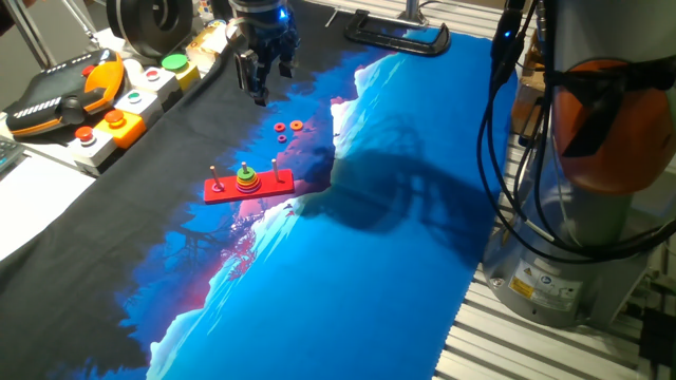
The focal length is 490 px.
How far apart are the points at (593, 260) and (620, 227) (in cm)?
5.7
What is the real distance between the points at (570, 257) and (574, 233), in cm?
3.6
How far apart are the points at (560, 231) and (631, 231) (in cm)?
9.8
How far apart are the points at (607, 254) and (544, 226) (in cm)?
9.1
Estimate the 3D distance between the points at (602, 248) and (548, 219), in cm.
7.9
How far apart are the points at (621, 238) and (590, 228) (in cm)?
4.7
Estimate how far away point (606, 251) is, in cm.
66.4
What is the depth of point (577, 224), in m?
0.660
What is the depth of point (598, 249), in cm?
66.0
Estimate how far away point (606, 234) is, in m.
0.655
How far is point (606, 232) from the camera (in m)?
0.655
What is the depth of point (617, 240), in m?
0.660
